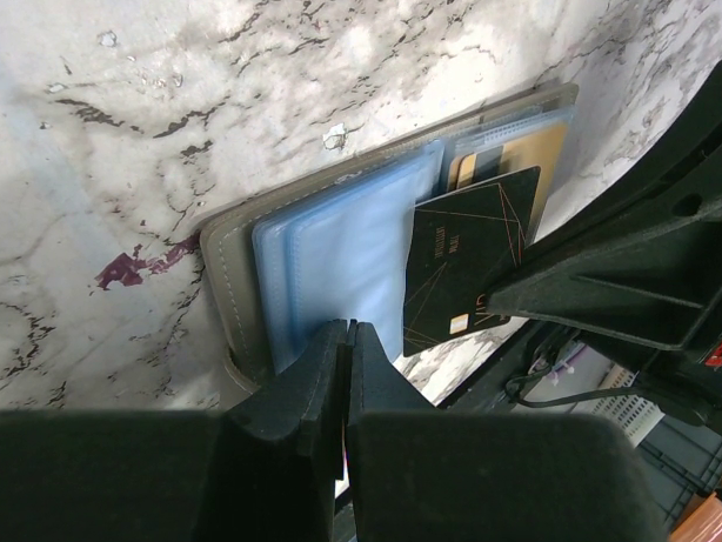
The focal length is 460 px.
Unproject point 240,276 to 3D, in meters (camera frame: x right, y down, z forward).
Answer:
(-0.031, 0.002, 0.120)

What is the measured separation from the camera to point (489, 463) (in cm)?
3.1

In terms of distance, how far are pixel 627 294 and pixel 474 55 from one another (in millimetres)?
115

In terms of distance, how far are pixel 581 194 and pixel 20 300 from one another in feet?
0.913

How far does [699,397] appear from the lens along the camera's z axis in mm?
340

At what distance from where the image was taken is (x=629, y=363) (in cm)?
38.5

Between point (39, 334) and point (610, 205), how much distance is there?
185mm

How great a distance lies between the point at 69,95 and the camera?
0.079m

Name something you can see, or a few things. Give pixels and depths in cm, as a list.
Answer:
- small purple stain (132, 269): 10.3 cm

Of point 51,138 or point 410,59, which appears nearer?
point 51,138

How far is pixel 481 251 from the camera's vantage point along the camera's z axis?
0.581 feet

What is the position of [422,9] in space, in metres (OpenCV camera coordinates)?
(0.016, -0.069, 0.120)

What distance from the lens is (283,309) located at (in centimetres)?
12.9

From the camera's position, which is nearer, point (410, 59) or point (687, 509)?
point (410, 59)

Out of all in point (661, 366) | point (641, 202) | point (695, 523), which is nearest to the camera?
point (641, 202)

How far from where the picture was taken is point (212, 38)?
8.9cm

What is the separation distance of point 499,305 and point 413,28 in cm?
11.7

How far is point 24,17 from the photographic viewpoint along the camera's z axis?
2.76 inches
